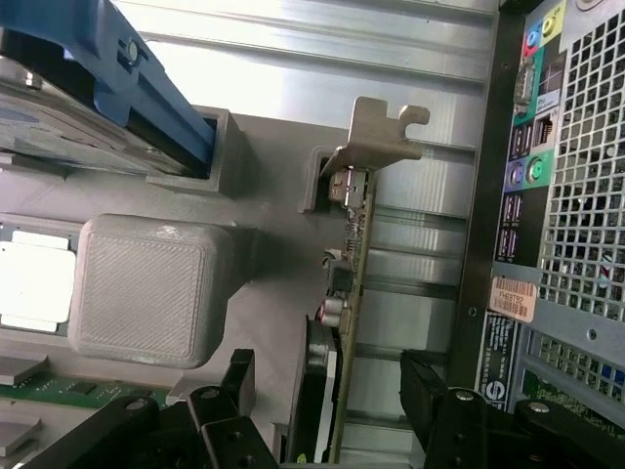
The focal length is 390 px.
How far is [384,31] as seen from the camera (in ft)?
0.722

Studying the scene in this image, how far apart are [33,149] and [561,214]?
0.721ft

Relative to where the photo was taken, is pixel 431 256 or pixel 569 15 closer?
pixel 569 15

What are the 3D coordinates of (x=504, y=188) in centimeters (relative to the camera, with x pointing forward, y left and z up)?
(20.6, -10.4, 2.7)

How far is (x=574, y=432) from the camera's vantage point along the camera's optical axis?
3.28 inches

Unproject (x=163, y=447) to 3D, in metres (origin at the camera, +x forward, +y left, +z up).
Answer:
(0.086, 0.034, -0.047)

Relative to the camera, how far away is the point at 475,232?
208mm

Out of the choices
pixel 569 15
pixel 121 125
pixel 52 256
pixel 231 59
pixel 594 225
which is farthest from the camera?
pixel 231 59

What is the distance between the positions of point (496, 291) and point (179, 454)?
0.172 m

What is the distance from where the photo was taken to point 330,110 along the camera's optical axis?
22.0 centimetres

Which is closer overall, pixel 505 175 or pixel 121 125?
pixel 121 125

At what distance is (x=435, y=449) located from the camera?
0.076 meters

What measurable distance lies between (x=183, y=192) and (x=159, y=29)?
0.318 feet

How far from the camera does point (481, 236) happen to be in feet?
0.682

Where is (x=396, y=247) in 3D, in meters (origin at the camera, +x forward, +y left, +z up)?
(0.223, -0.049, -0.005)

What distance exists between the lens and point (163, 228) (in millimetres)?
75

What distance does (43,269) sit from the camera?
194mm

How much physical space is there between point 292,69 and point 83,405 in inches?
8.15

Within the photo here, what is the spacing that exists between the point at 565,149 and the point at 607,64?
0.113ft

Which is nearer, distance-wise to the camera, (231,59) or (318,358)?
(318,358)

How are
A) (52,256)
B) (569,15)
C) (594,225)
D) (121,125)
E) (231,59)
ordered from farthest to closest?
(231,59), (52,256), (569,15), (594,225), (121,125)

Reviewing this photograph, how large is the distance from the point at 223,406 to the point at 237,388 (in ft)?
0.049

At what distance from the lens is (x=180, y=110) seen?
0.129 metres
